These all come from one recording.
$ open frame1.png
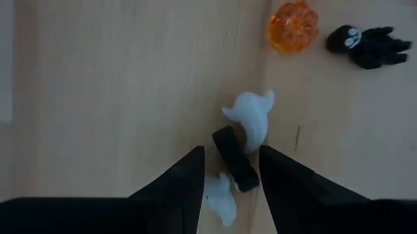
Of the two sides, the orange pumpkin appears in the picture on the right.
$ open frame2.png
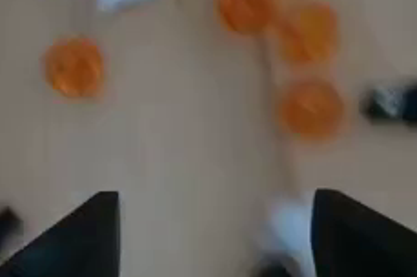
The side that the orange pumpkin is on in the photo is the left.
